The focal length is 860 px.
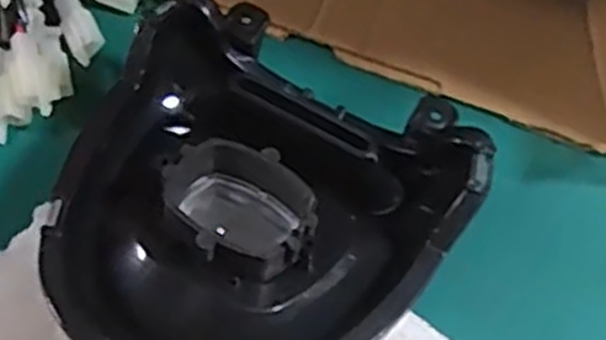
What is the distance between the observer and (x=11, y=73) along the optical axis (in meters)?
0.340

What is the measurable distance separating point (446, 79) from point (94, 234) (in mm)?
172

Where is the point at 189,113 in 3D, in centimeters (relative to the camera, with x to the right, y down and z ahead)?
(-4.2, -2.0, 31.3)

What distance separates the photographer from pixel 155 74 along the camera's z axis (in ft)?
1.013

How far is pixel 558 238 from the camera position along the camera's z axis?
0.346 metres

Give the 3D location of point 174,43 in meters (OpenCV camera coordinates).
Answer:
(-0.047, -0.046, 0.311)

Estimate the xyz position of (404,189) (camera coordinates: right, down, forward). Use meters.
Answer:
(0.037, 0.007, 0.309)

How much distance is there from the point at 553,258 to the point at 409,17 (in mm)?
125

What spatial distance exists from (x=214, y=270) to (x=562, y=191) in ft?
0.525

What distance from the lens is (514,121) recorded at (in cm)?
36.5

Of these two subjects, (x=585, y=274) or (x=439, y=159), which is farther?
(x=585, y=274)

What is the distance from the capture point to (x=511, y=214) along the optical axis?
34.9 centimetres

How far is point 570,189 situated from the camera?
357 mm

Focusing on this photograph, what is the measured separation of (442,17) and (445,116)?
0.099 metres

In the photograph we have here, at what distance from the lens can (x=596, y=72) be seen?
378 mm

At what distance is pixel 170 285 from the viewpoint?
273 mm

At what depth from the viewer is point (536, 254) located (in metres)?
0.342

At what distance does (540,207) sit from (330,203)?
3.75 inches

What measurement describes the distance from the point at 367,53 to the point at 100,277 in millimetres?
161

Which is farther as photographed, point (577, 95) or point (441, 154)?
point (577, 95)

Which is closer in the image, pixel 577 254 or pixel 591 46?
pixel 577 254

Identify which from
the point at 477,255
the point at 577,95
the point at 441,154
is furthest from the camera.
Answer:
the point at 577,95

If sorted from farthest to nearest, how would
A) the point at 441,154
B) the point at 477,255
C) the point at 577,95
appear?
the point at 577,95 > the point at 477,255 > the point at 441,154
